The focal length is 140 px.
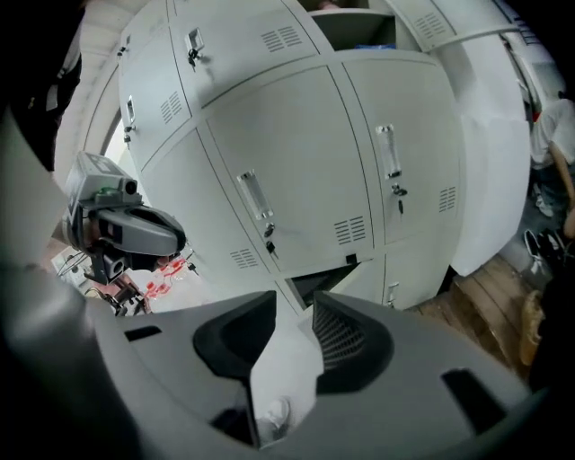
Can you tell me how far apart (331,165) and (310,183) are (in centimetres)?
5.4

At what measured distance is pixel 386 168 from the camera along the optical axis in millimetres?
226

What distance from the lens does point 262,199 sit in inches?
11.18

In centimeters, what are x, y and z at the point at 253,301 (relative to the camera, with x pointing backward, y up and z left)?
(-8.9, -5.4, 2.6)

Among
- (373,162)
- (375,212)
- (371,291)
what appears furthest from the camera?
(371,291)

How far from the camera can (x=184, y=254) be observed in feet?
1.29

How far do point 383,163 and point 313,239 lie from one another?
0.730 ft

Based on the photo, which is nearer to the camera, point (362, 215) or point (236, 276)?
point (362, 215)

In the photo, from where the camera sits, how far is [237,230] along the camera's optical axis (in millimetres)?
326

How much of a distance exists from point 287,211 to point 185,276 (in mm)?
973

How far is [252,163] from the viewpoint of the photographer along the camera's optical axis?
250 millimetres

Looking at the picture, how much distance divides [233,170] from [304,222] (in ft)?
0.62

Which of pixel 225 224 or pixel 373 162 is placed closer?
pixel 373 162

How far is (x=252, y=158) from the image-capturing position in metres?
0.25

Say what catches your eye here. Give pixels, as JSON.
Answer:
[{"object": "higher locker", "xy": [355, 27]}]

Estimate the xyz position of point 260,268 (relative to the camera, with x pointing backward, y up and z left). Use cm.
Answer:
(-37.6, -12.0, 8.5)

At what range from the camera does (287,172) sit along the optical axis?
254mm

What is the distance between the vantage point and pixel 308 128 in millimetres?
213
